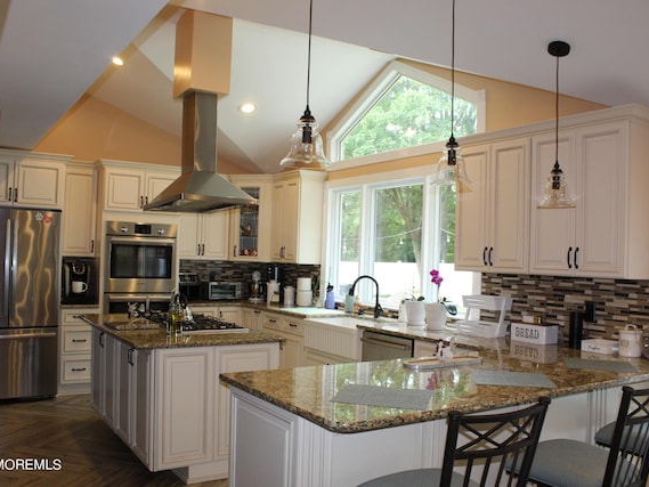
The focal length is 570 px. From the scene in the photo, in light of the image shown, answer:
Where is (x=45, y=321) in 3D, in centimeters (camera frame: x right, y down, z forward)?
(-273, 76, 552)

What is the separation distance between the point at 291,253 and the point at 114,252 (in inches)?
73.7

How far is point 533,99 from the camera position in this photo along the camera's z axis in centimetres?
414

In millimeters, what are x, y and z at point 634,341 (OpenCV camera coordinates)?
(1759, 556, 3278)

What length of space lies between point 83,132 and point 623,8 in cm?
557

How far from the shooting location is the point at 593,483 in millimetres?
2074

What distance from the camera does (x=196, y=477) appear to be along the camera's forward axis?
3.62 m

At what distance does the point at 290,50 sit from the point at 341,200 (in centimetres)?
169

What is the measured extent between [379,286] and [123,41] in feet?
11.9

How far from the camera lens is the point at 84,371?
5.78 m

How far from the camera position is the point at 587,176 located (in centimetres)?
351

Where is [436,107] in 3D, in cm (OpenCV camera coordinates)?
(99, -120, 508)

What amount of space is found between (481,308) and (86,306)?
392 cm

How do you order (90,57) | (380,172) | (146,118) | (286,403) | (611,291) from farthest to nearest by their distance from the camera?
(146,118) → (380,172) → (611,291) → (90,57) → (286,403)

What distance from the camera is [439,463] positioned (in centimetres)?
244

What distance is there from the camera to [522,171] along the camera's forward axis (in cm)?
385

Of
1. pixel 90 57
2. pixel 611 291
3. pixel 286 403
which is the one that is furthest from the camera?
pixel 611 291

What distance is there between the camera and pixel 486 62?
10.8ft

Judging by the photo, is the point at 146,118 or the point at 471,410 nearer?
the point at 471,410

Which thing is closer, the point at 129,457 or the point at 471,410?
the point at 471,410

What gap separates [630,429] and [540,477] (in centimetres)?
37

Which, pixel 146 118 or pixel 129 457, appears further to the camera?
pixel 146 118

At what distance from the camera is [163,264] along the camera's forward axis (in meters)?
6.23
